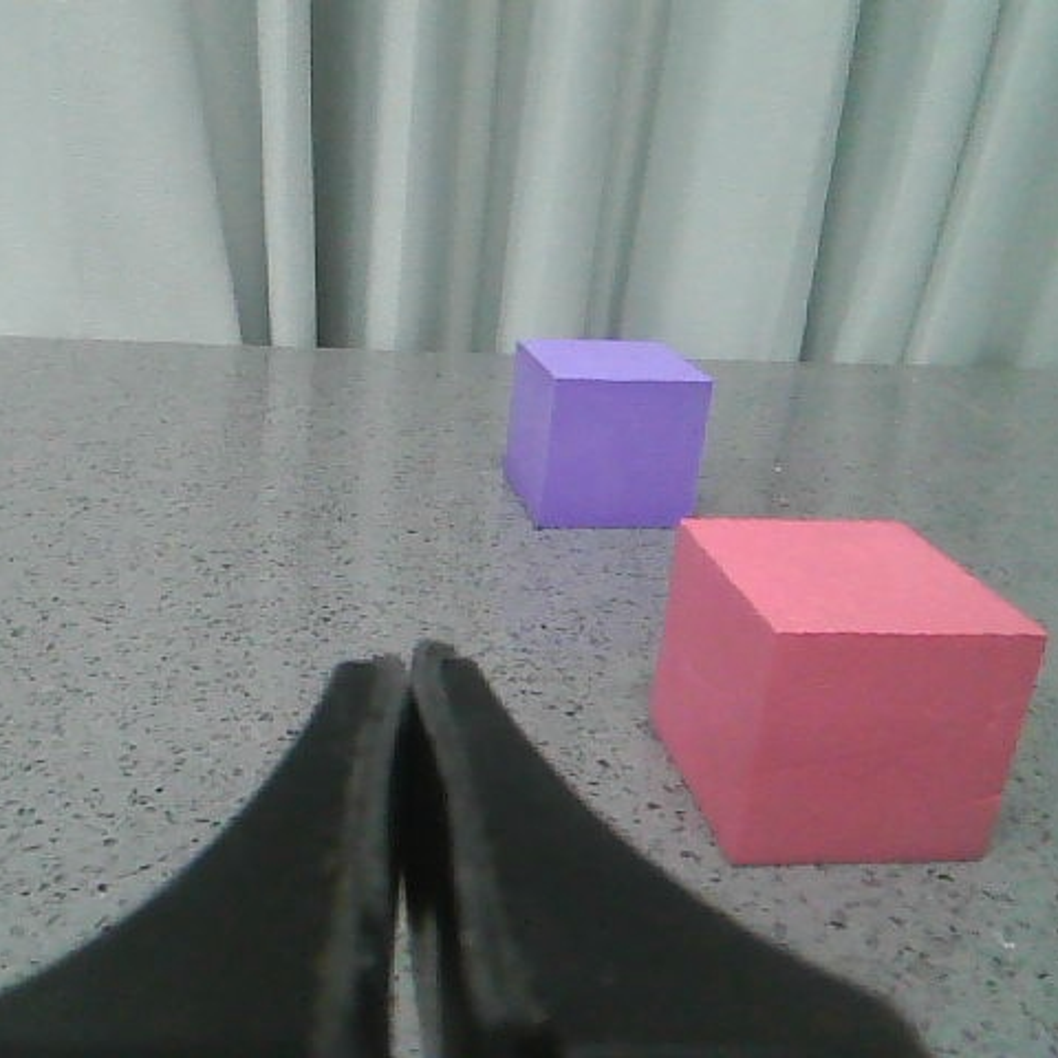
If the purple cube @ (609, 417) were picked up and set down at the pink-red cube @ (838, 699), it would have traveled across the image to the right.
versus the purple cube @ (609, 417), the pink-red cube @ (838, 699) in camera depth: closer
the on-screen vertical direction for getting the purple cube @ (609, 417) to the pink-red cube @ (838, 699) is down
